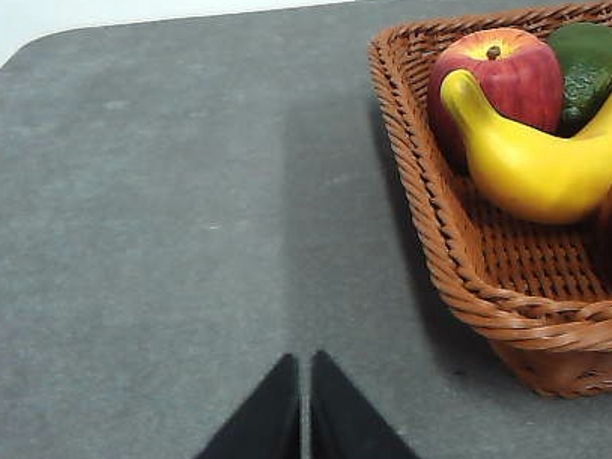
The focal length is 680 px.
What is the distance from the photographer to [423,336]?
0.29 m

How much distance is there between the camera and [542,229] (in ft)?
1.07

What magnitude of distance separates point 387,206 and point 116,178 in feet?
0.57

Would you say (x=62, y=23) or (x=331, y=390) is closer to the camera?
(x=331, y=390)

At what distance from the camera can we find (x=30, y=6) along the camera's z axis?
0.69m

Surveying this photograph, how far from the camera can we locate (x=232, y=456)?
8.7cm

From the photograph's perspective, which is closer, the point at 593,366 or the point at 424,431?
the point at 593,366

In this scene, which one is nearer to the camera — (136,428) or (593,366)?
(593,366)

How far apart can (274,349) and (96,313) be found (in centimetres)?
9.0

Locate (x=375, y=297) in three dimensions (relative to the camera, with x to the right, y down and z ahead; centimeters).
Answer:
(3.2, 3.1, 31.6)

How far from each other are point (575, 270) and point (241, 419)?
0.24 m

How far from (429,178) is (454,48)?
11.7 cm

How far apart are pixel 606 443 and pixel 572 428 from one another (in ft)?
0.04

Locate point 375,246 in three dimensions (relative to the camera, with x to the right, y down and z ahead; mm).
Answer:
(35, 8, 348)

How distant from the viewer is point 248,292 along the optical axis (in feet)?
1.07

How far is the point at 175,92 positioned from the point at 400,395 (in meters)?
0.35

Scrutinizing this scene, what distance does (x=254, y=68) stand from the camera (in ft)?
1.88

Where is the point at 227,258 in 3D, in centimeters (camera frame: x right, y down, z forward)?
(-4.0, 1.5, 35.1)

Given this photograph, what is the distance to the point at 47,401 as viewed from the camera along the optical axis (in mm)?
281

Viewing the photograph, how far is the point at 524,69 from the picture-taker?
1.101 ft

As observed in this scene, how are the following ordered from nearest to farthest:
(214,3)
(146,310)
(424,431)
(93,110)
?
(424,431)
(146,310)
(93,110)
(214,3)

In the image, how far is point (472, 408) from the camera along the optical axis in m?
0.26

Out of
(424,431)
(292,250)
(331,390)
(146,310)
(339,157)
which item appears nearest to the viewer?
(331,390)
